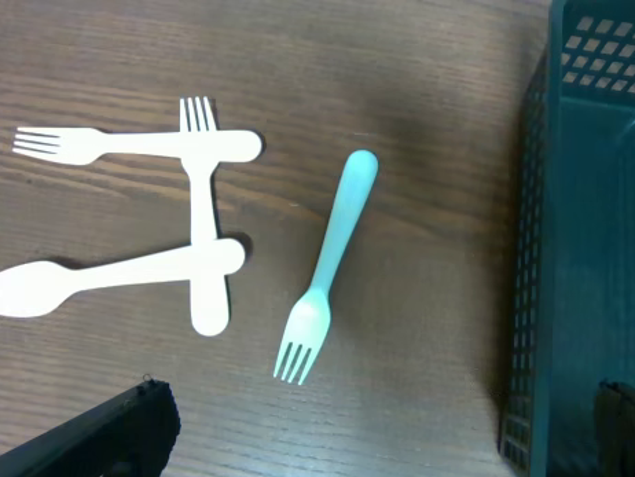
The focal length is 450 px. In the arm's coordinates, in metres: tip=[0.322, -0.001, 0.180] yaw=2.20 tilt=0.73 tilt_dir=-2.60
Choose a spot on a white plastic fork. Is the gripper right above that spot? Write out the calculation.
White plastic fork: pixel (61, 145)
Where the gripper would land: (354, 385)
Offset right in the image: about -0.203 m
Offset up in the image: about 0.154 m
Image right, in the arm's axes = (cos(yaw), sin(yaw)) = (cos(2.20), sin(2.20)) = (-0.589, 0.808)
Image up, in the arm's axes = (-sin(yaw), cos(yaw)) = (-0.808, -0.589)
Move = offset right * image right + offset up * image up = -0.203 * (-0.589, 0.808) + 0.154 * (-0.808, -0.589) = (-0.005, -0.255) m
Goal = tip + move = (0.322, -0.001) + (-0.005, -0.255) = (0.317, -0.256) m
Distance to move = sqrt((-0.005)^2 + (-0.255)^2) = 0.255 m
Lined up (within 0.02 m)? 0.255 >= 0.02, so no
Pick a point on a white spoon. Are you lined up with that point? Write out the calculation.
White spoon: pixel (26, 289)
Where the gripper would land: (354, 385)
Offset right in the image: about -0.203 m
Offset up in the image: about 0.055 m
Image right, in the arm's axes = (cos(yaw), sin(yaw)) = (cos(2.20), sin(2.20)) = (-0.589, 0.808)
Image up, in the arm's axes = (-sin(yaw), cos(yaw)) = (-0.808, -0.589)
Move = offset right * image right + offset up * image up = -0.203 * (-0.589, 0.808) + 0.055 * (-0.808, -0.589) = (0.075, -0.196) m
Goal = tip + move = (0.322, -0.001) + (0.075, -0.196) = (0.397, -0.197) m
Distance to move = sqrt(0.075^2 + (-0.196)^2) = 0.210 m
Lined up (within 0.02 m)? 0.210 >= 0.02, so no
